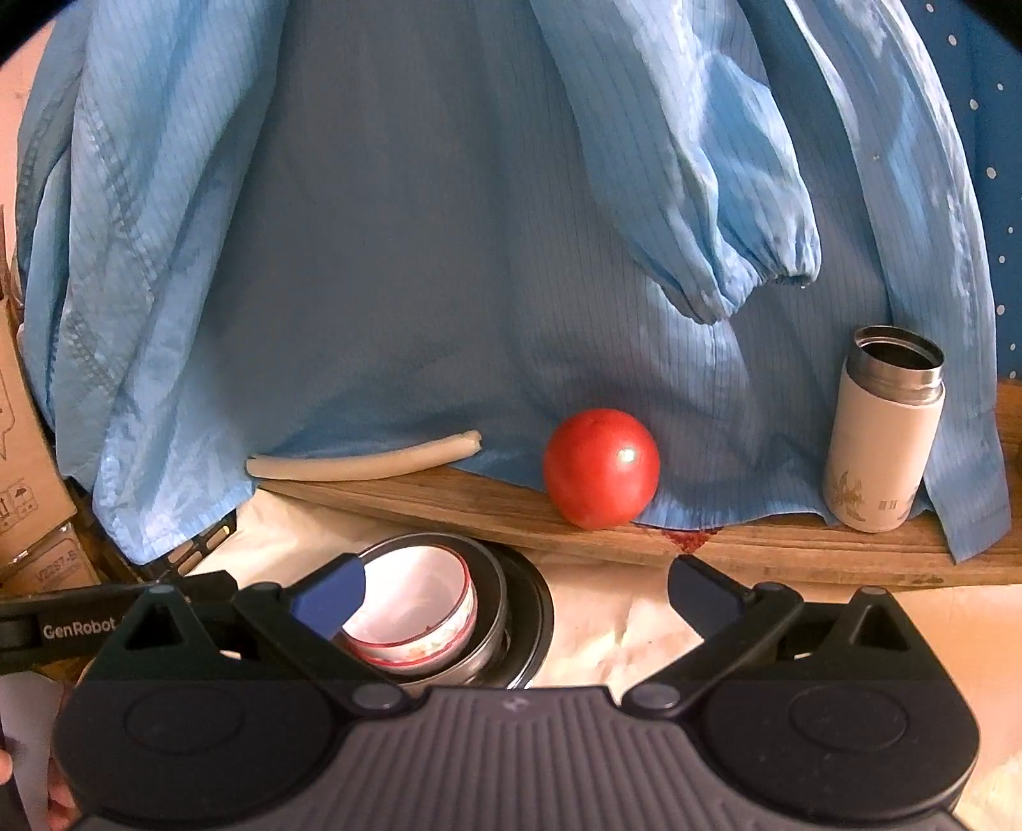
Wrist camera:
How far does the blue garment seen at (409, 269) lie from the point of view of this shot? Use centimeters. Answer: 30.2
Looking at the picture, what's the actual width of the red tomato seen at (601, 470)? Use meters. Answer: 0.068
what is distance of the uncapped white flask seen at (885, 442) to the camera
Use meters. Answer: 0.189
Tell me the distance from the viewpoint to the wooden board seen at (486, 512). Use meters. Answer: 0.313
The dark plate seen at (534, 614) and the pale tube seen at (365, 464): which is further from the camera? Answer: pale tube
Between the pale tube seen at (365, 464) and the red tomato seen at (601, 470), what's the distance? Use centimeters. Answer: 19.8
